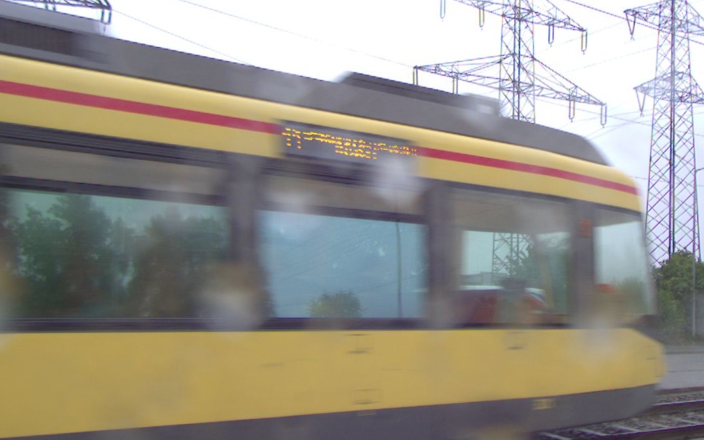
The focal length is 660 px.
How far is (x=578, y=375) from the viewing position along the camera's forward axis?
6.51 meters

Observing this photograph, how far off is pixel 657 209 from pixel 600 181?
3.45 feet

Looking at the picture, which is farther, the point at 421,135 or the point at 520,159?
the point at 520,159

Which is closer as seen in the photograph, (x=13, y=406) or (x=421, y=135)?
(x=13, y=406)

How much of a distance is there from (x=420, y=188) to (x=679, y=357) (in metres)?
4.04

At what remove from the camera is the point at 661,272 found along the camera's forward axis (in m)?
7.38

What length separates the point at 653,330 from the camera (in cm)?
717

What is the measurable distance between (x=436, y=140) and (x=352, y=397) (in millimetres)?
2316

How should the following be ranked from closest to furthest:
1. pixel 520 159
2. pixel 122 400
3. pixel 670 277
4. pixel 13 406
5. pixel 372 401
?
pixel 13 406
pixel 122 400
pixel 372 401
pixel 520 159
pixel 670 277

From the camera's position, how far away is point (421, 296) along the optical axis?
19.1 feet

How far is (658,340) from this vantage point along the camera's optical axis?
23.7ft

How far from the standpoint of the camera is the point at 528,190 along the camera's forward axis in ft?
21.1

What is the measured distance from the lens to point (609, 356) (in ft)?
22.1

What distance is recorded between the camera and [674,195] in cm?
773

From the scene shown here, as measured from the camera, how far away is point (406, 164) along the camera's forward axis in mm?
5818

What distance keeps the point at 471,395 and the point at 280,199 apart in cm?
315

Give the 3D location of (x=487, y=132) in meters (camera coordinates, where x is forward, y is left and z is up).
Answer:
(6.56, -1.34, 0.82)

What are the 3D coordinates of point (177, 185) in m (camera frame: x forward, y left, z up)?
(7.22, 1.84, 0.34)

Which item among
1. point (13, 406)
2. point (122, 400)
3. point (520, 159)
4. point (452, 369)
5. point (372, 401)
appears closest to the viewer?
point (13, 406)

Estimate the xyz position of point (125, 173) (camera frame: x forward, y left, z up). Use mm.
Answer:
(6872, 2257, 431)

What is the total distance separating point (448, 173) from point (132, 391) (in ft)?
10.4

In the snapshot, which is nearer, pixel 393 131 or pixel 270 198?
pixel 393 131

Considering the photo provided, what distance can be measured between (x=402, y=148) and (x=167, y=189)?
2.69 meters
